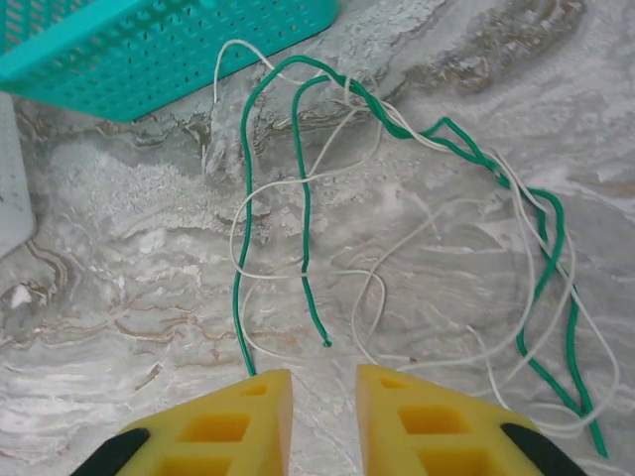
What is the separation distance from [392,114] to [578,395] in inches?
6.64

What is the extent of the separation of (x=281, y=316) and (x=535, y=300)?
0.437 feet

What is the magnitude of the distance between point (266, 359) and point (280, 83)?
182 mm

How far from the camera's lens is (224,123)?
0.28m

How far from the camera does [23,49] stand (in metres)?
0.19

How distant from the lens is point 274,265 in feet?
0.77

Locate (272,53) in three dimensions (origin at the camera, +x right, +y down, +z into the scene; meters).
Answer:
(-0.032, -0.130, 0.269)

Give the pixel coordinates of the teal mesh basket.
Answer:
(149, 50)

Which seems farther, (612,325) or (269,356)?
(269,356)

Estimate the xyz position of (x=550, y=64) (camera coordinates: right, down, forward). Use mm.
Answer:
(125, -94, 207)

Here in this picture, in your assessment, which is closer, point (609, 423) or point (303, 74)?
point (609, 423)

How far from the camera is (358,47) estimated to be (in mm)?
252

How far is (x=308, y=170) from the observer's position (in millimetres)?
243

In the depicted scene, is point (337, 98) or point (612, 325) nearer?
point (612, 325)

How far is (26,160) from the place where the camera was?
0.34 metres

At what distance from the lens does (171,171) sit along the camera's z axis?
0.28m

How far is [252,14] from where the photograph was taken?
222 millimetres

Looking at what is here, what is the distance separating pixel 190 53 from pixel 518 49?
194mm
